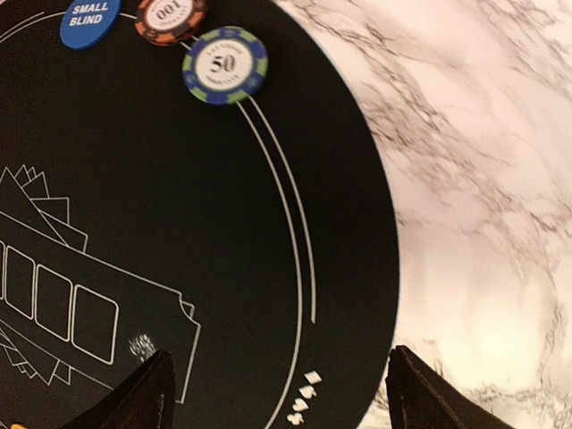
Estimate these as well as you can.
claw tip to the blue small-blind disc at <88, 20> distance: 0.220m.
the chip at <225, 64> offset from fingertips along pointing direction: 0.086m.
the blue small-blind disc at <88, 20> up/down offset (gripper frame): Up by 0.135m.
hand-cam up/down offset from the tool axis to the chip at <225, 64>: Up by 0.092m.
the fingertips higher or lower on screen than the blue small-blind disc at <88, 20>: Lower.
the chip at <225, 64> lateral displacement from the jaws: Left by 0.025m.
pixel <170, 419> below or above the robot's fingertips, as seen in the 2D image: Below.
